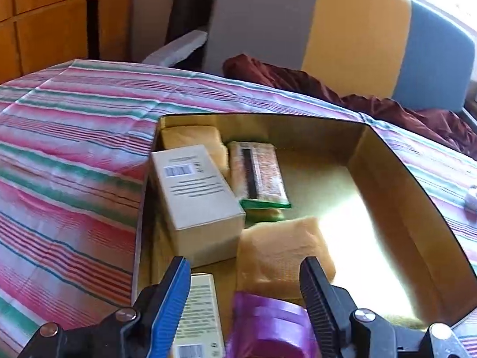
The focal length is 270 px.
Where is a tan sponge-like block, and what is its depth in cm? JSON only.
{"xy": [281, 257], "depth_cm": 18.6}
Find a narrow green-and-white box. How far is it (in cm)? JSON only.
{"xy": [200, 328], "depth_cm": 14.6}
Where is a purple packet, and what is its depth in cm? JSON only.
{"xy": [273, 331], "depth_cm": 14.1}
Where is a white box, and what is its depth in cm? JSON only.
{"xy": [197, 203], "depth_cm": 19.2}
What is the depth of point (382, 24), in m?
0.787
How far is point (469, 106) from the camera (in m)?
0.998
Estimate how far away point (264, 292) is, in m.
0.172
